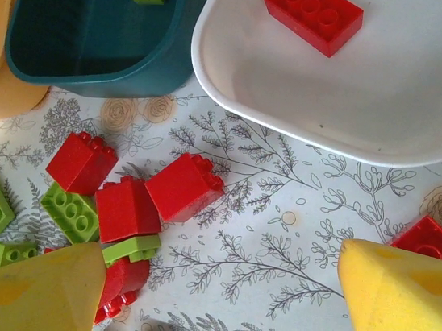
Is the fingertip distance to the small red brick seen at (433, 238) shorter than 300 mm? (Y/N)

Y

